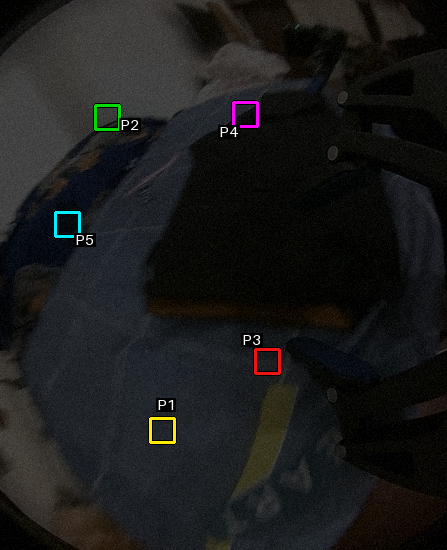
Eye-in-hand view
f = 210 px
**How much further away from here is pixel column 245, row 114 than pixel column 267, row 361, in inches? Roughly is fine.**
9

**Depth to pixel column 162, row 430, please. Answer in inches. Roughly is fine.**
4

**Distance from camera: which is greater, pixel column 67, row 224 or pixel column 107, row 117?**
pixel column 107, row 117

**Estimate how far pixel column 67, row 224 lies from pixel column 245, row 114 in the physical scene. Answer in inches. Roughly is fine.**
18

